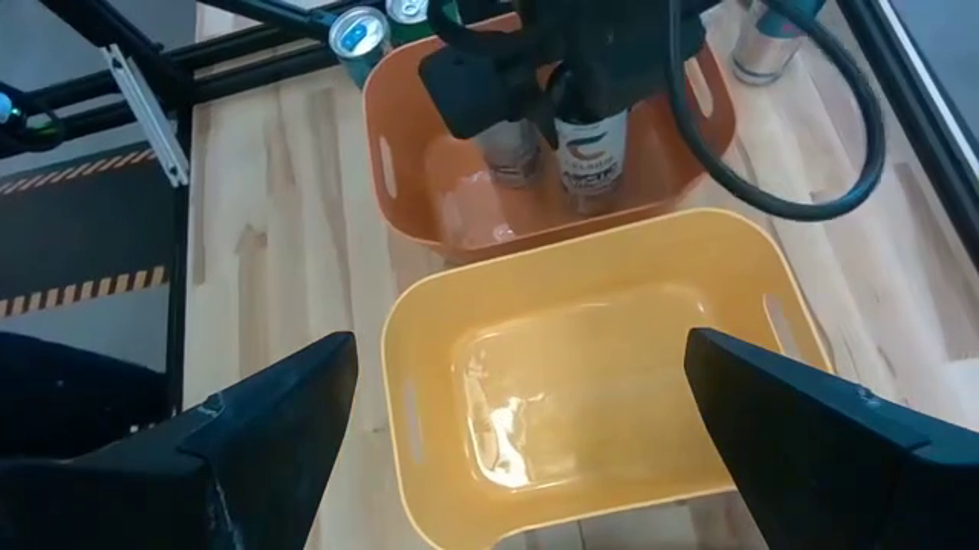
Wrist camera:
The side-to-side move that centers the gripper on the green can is 2.9 inches left.
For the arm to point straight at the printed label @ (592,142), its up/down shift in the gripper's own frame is 0.7 inches up.
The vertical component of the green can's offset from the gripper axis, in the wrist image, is 4.0 inches up.
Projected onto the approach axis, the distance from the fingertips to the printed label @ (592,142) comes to 10.5 inches.
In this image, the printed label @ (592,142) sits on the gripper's right.
